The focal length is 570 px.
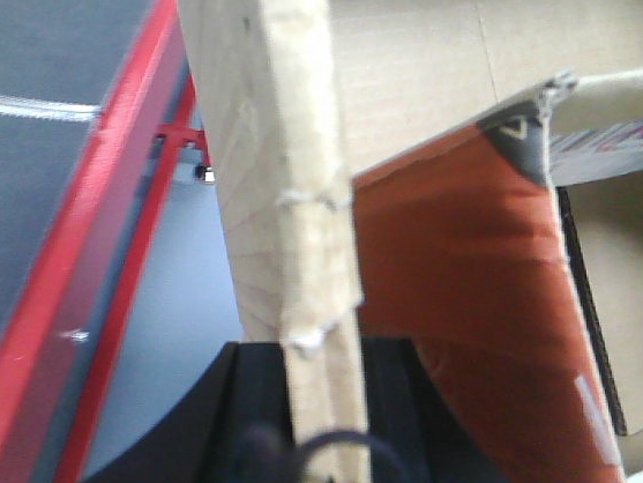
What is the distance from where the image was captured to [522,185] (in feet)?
0.38

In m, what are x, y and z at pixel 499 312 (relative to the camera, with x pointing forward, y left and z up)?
(0.136, -0.042, -0.017)

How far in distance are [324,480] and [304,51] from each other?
0.192 ft

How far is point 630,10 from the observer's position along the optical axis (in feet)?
1.11

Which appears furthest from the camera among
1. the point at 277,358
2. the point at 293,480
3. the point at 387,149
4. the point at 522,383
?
the point at 387,149

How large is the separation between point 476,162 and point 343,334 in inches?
2.40

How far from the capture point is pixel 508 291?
0.428 ft

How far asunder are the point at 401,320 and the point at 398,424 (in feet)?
0.35

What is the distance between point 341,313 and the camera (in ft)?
0.27

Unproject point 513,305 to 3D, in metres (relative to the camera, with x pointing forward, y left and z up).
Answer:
(0.130, -0.043, -0.014)

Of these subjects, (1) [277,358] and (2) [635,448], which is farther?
(2) [635,448]

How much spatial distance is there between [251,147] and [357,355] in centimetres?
4.6

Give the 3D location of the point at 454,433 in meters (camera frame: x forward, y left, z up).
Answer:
(0.082, -0.019, -0.027)

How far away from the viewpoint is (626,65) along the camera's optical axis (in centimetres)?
33.2

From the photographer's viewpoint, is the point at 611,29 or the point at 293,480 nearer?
the point at 293,480

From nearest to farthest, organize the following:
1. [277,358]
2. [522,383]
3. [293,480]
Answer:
1. [293,480]
2. [277,358]
3. [522,383]

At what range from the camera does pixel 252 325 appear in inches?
6.28

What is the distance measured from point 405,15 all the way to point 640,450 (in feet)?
0.83

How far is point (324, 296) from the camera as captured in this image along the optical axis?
82mm

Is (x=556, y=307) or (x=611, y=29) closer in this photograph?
(x=556, y=307)

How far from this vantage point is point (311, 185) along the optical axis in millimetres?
79

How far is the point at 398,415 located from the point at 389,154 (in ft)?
0.68

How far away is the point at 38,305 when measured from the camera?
1.591ft
